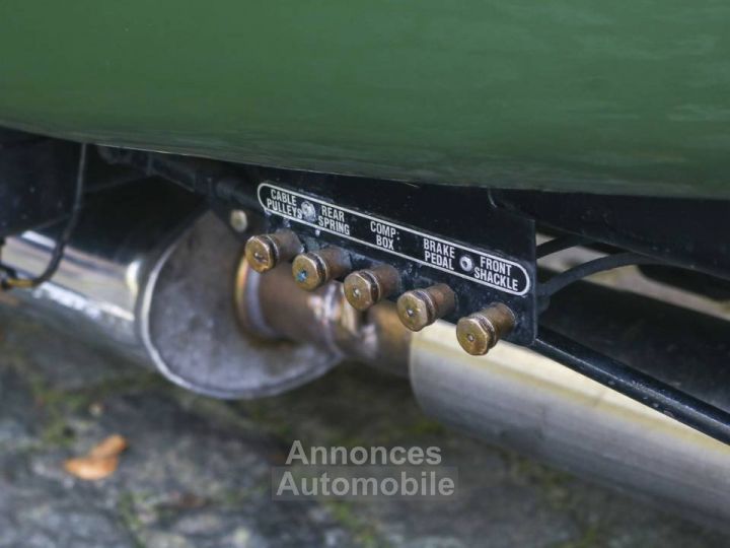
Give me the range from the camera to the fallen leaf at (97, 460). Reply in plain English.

I'd estimate 44.7 inches.

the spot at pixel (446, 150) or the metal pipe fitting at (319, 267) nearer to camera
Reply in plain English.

Closer: the spot at pixel (446, 150)

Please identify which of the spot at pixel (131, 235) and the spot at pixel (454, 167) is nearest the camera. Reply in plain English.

It looks like the spot at pixel (454, 167) is nearer.

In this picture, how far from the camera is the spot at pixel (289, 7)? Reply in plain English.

Close to 23.7 inches.

